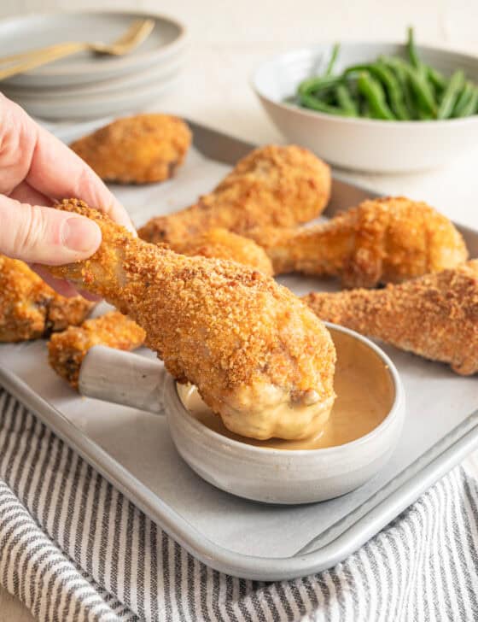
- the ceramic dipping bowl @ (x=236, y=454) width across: 0.076 meters.
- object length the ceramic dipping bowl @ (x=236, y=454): 0.122 meters.
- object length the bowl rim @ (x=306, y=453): 0.095 meters.
